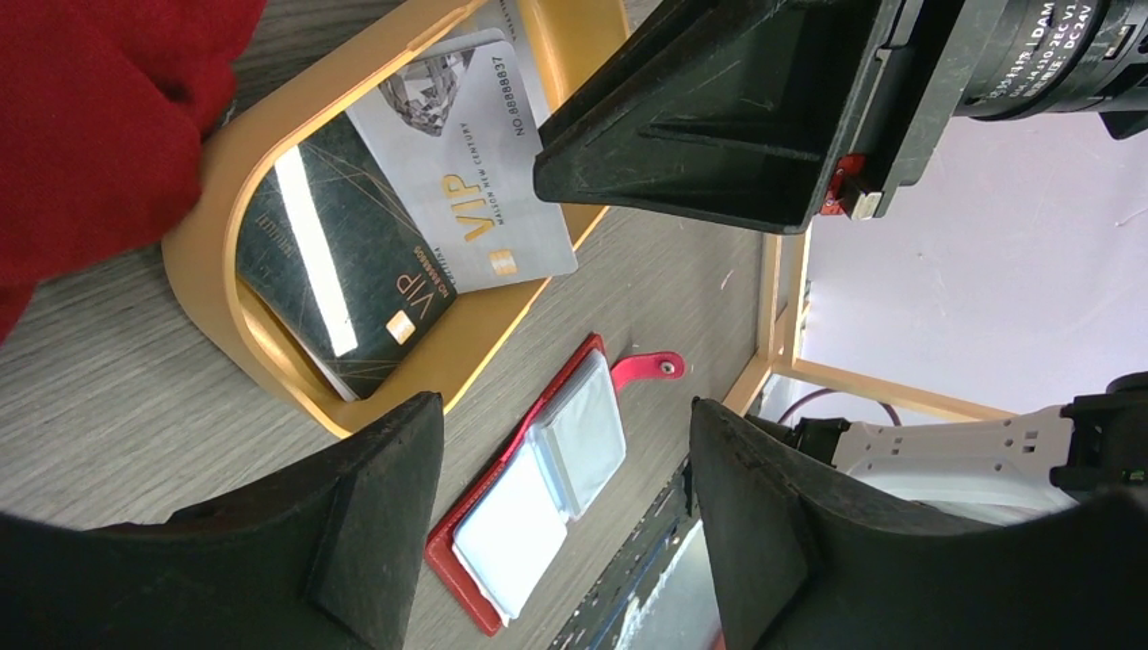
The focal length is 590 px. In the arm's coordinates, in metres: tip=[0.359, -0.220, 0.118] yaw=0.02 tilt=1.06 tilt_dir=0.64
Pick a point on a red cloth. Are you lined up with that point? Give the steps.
Red cloth: pixel (117, 80)
Going straight down, the gripper lands at: (357, 334)
Gap right in the image ≈ -0.056 m
Gap up in the image ≈ 0.075 m
Image right, in the arm's axes = (cos(yaw), sin(yaw)) = (cos(0.02), sin(0.02)) = (1.000, 0.020)
Image up, in the arm's axes = (-sin(yaw), cos(yaw)) = (-0.020, 1.000)
Move = gap right × image right + gap up × image up = -0.056 × (1.000, 0.020) + 0.075 × (-0.020, 1.000) = (-0.058, 0.074) m
New position = tip + move = (0.359, -0.220) + (-0.058, 0.074) = (0.301, -0.146) m
Length of the move = √((-0.058)² + 0.074²) = 0.094 m
Lined up (within 0.02 m)? 0.094 ≥ 0.02, so no
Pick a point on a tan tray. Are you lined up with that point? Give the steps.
Tan tray: pixel (576, 30)
Going straight down, the gripper lands at: (357, 334)
Gap right in the image ≈ 0.104 m
Gap up in the image ≈ 0.102 m
Image right, in the arm's axes = (cos(yaw), sin(yaw)) = (cos(0.02), sin(0.02)) = (1.000, 0.020)
Image up, in the arm's axes = (-sin(yaw), cos(yaw)) = (-0.020, 1.000)
Move = gap right × image right + gap up × image up = 0.104 × (1.000, 0.020) + 0.102 × (-0.020, 1.000) = (0.102, 0.104) m
New position = tip + move = (0.359, -0.220) + (0.102, 0.104) = (0.461, -0.116) m
Length of the move = √(0.102² + 0.104²) = 0.146 m
Lined up (within 0.02 m)? 0.146 ≥ 0.02, so no
